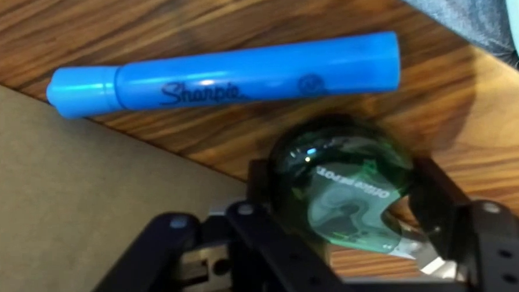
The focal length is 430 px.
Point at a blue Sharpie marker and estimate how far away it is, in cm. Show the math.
Pixel: (249, 71)
Edge pixels: (47, 99), (399, 60)
Apparent size = √((399 - 47)² + (99 - 60)²) = 354 px
Physical size ≈ 11.9 cm
Depth = focal length × physical size / apparent size = 430 × 11.9 / 354 = 14.5 cm
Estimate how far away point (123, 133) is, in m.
0.172
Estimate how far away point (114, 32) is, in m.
0.147
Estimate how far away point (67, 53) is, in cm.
15.4
